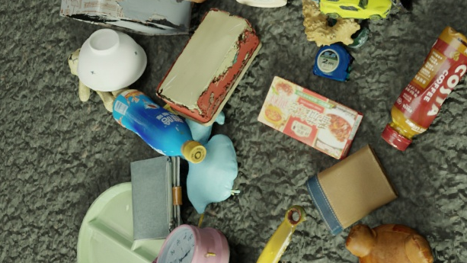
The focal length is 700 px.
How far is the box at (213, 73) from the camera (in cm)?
107.2
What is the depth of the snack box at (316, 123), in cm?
104.3
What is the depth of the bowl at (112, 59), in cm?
117.2
